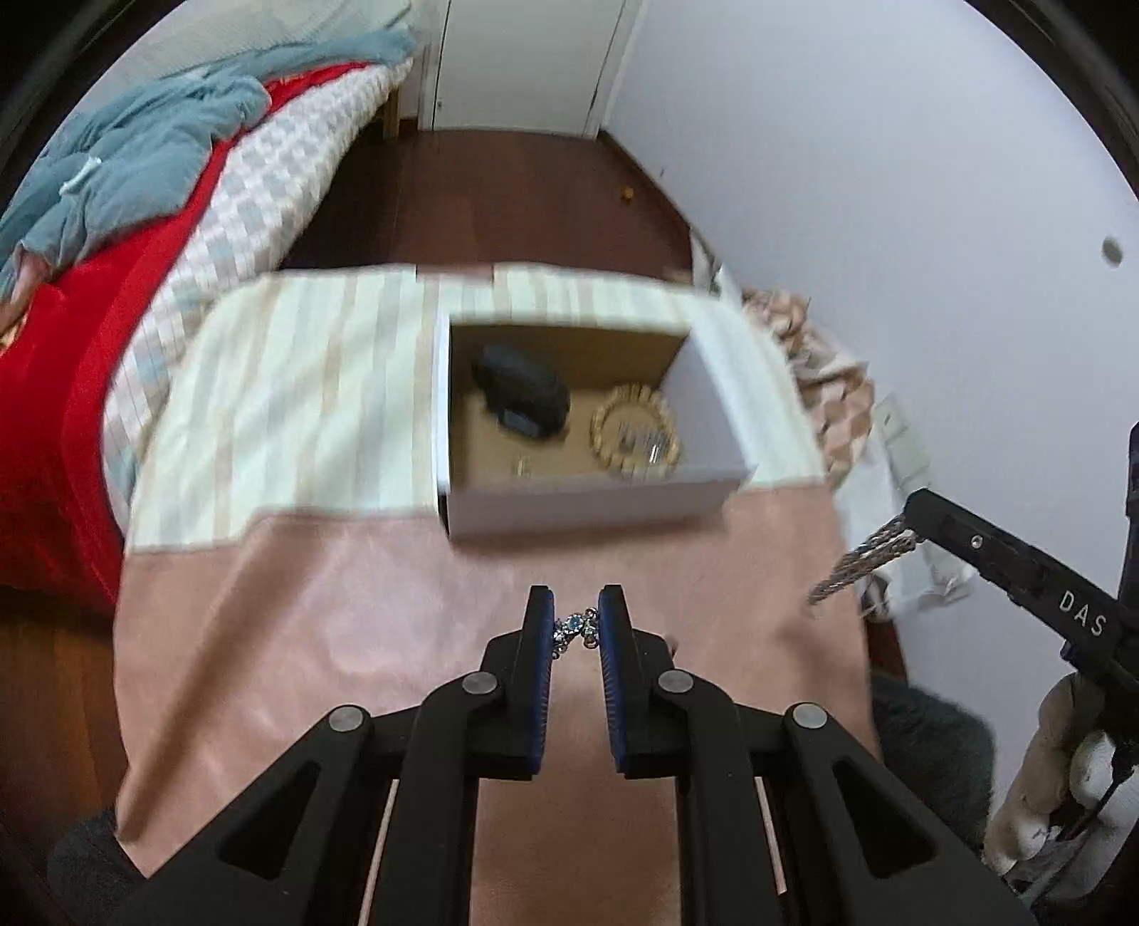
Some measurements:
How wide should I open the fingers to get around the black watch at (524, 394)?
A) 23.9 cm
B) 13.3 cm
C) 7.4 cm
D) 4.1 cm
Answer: C)
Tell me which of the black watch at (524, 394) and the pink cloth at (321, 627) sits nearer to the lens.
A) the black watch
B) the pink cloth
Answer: B)
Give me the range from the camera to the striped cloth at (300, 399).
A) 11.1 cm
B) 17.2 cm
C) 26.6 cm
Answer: C)
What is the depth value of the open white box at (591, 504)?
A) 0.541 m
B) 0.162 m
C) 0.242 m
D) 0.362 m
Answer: C)
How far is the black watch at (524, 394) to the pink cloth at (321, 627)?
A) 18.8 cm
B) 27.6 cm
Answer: A)
